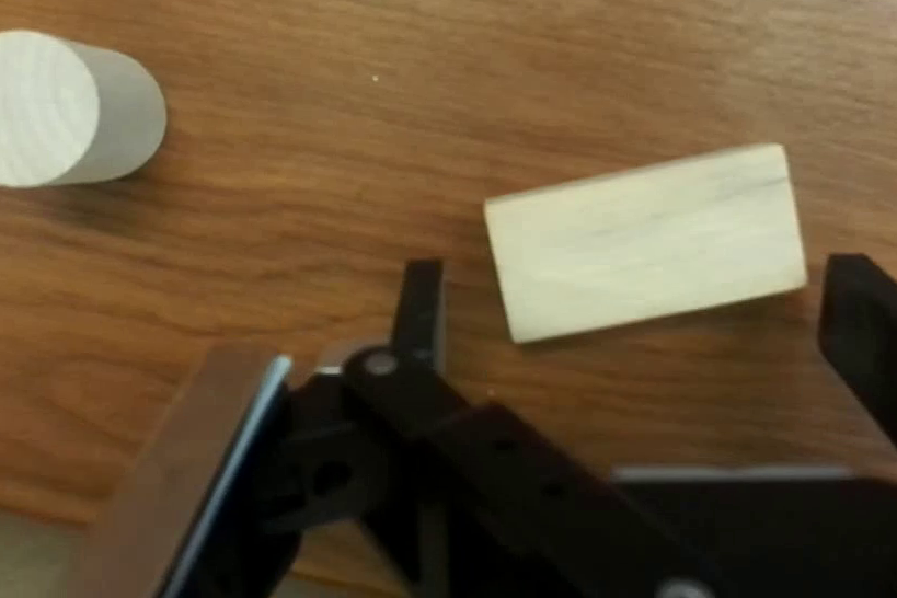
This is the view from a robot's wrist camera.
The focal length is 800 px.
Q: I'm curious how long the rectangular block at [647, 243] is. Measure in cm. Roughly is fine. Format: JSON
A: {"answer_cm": 6}
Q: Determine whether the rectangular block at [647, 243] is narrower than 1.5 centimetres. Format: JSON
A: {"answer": false}
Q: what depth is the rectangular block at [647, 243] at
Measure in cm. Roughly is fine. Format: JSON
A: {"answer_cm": 17}
